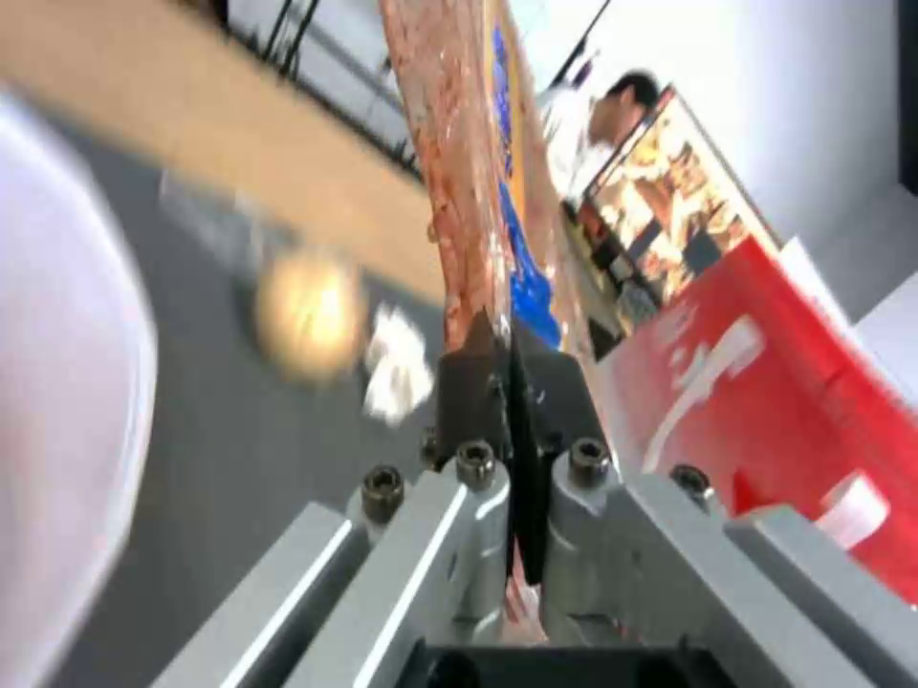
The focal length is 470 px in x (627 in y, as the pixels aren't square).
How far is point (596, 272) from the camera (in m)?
1.590
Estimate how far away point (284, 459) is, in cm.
29.9
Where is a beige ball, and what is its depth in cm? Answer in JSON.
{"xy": [311, 302], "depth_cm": 31.8}
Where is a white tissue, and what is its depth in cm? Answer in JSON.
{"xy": [400, 385], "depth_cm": 39.1}
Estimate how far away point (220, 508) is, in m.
0.252
